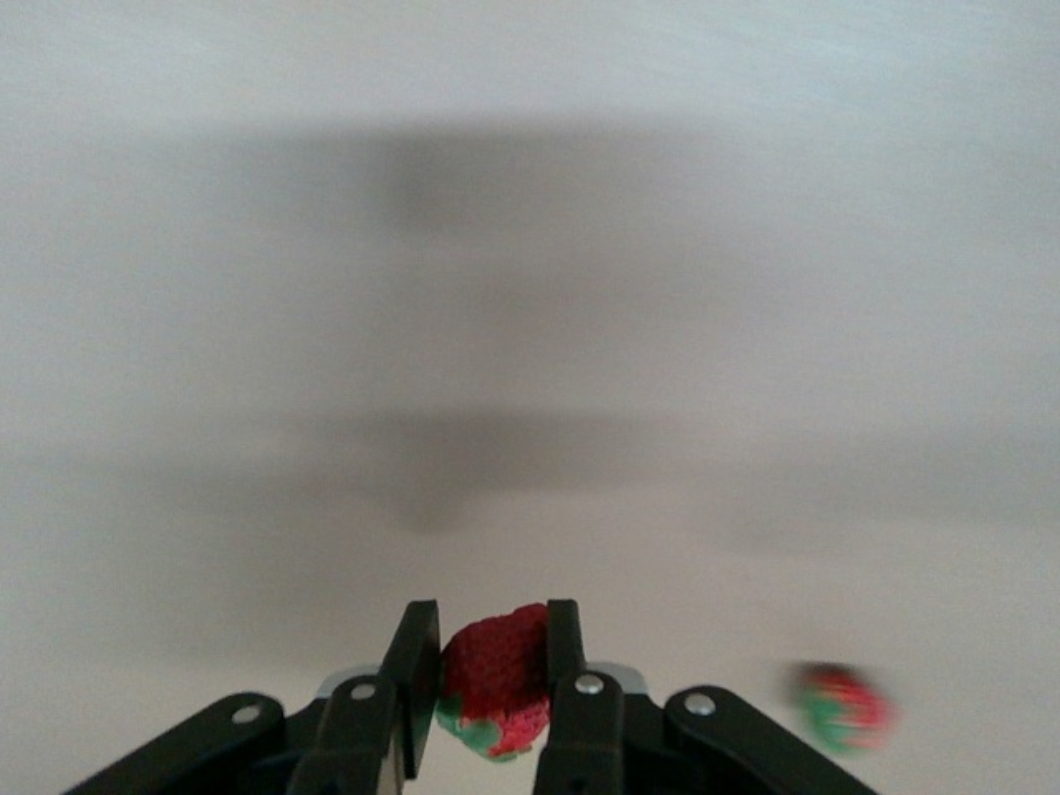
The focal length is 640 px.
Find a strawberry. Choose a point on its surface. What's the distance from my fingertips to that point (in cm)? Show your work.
Where the fingertips would meet: at (492, 633), depth ~ 16.4 cm
Strawberry: at (494, 661), depth ~ 14.6 cm
Ahead = object depth - fingertip depth = 14.6 - 16.4 = -1.8 cm
Right of the fingertips ~ 0.2 cm
Down from the fingertips ~ 0.0 cm
Distance = sqrt(ahead**2 + right**2 + down**2) = sqrt((-1.8)**2 + 0.2**2 + 0.0**2) = 1.8 cm
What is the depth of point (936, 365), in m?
0.210
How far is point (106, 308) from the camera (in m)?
0.245
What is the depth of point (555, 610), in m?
0.150
